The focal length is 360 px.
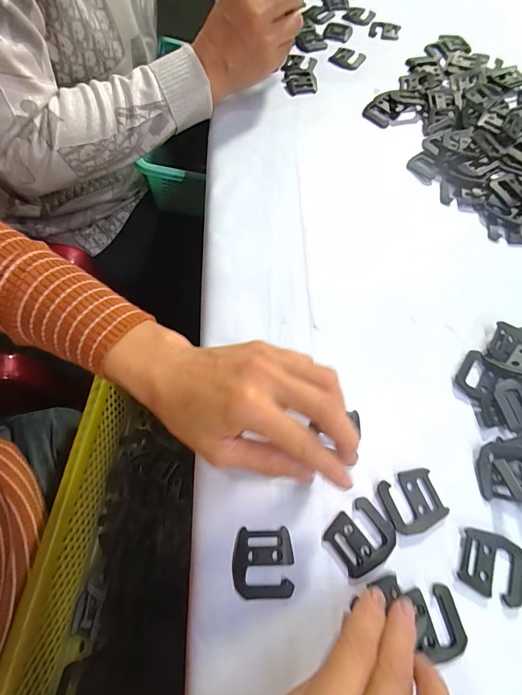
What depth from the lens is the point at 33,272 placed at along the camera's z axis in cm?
24.4

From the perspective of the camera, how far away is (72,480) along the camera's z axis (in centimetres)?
34.7

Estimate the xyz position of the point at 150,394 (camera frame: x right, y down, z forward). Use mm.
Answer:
(-69, 29, 226)

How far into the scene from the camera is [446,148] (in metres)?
0.379

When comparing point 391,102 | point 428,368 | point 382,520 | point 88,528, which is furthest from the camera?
point 391,102

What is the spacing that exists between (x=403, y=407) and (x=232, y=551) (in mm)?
158

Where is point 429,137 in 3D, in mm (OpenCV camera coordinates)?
(183, -228, 393)

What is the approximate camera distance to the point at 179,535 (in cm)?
38.9

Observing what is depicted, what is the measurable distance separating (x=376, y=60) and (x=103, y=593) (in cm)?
70.8

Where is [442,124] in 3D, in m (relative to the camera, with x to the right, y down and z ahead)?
(0.199, -0.245, 0.397)

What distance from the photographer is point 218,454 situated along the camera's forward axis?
8.23 inches

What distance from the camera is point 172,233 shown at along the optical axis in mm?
580

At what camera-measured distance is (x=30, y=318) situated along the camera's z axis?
0.790 ft

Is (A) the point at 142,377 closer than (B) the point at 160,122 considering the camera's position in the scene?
Yes

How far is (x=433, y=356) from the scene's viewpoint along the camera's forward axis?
290mm

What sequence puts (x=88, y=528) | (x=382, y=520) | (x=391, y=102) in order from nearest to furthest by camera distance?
(x=382, y=520)
(x=88, y=528)
(x=391, y=102)

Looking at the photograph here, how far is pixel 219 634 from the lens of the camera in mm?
216

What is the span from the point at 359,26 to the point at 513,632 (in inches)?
26.99

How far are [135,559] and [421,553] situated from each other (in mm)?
284

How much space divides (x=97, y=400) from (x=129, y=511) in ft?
0.408

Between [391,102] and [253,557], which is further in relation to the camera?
[391,102]

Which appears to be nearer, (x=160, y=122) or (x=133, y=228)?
(x=160, y=122)

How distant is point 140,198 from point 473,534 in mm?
592
